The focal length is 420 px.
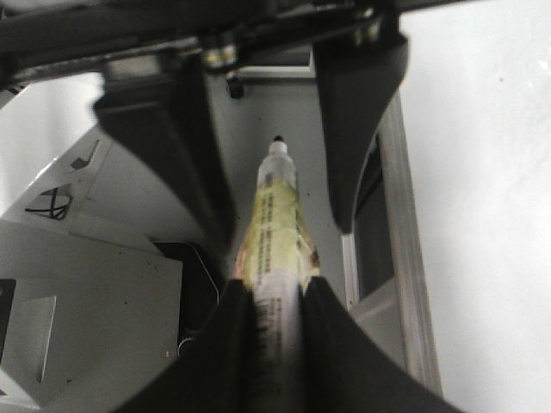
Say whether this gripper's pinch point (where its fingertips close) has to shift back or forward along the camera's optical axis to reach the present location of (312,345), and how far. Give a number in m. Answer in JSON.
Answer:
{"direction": "back", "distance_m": 0.027}

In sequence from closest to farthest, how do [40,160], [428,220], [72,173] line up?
[428,220]
[40,160]
[72,173]

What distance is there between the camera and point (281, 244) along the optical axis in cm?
12.2

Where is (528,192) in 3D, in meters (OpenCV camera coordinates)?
(0.136, -0.003, 0.231)

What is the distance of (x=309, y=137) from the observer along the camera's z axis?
1266 millimetres

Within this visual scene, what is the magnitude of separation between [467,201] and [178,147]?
0.194 meters

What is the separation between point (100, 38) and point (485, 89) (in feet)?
0.764

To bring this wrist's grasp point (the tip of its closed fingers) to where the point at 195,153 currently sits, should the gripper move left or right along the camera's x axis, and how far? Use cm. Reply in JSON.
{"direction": "left", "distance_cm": 2.8}

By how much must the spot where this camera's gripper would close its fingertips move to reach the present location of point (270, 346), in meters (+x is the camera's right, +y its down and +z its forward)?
(-0.003, 0.002, -0.020)

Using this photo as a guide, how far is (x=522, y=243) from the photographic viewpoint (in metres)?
0.228

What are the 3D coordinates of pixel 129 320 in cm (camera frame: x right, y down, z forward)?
(-24.5, 20.2, 69.7)

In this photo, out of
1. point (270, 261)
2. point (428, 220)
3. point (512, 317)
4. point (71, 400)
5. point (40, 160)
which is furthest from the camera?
point (71, 400)

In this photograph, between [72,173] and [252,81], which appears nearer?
[72,173]

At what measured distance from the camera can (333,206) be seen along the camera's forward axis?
0.157 meters

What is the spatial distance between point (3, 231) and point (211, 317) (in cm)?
49.2

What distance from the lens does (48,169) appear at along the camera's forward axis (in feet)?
1.508

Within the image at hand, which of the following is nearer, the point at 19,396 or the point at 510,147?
the point at 510,147

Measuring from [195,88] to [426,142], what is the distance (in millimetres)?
191

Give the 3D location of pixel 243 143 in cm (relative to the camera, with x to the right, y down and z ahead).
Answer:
(-10.7, -16.3, 126.0)

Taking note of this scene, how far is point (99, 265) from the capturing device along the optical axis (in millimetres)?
648

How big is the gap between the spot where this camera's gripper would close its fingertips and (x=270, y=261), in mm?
14

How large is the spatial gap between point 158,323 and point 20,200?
0.405m

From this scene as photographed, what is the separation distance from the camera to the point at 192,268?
1.011 metres

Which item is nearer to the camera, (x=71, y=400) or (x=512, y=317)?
(x=512, y=317)

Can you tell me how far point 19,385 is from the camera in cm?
46.3

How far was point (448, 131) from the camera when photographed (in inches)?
10.93

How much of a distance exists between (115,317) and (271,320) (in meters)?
0.631
